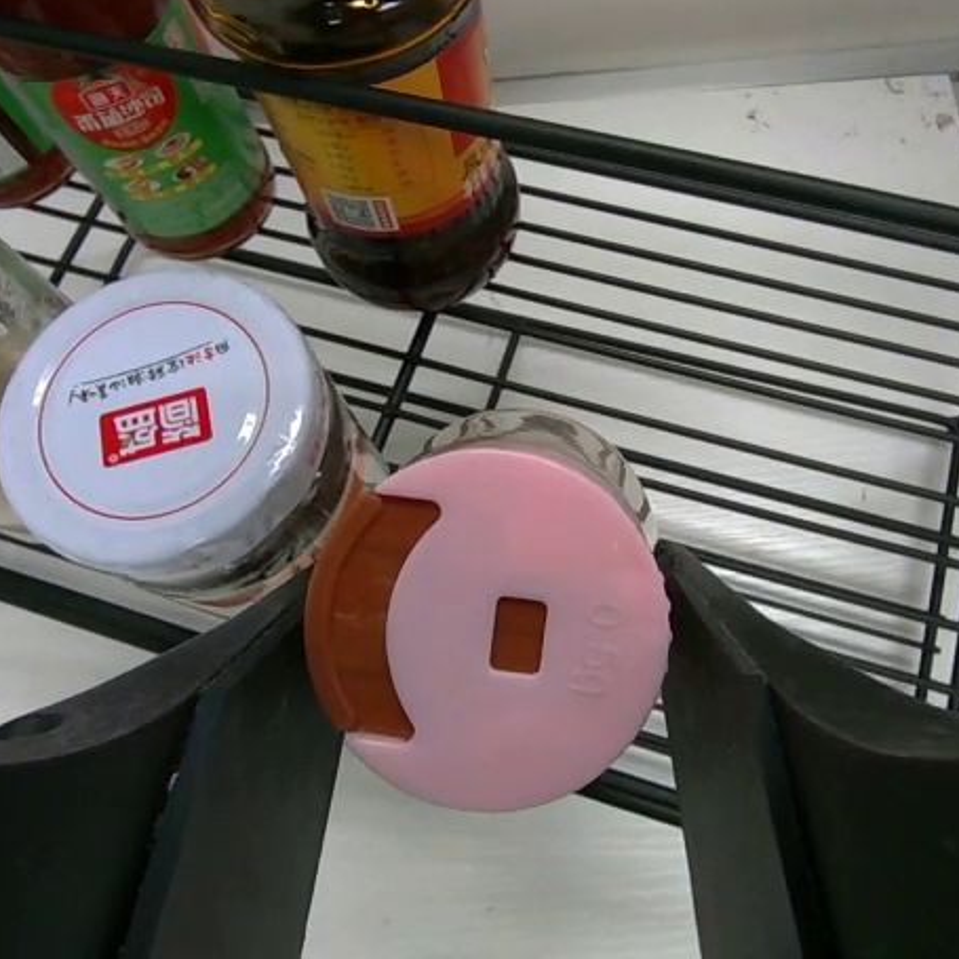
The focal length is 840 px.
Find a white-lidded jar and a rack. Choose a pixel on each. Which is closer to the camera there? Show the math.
White-lidded jar: at (180, 447), depth ≈ 15.2 cm
Rack: at (882, 388), depth ≈ 40.5 cm
Depths: 15.2 < 40.5
Closer: white-lidded jar
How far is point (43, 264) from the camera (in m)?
0.448
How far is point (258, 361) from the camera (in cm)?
15.7
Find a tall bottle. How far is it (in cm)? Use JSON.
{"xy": [414, 205], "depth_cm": 21.9}
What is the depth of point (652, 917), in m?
0.330
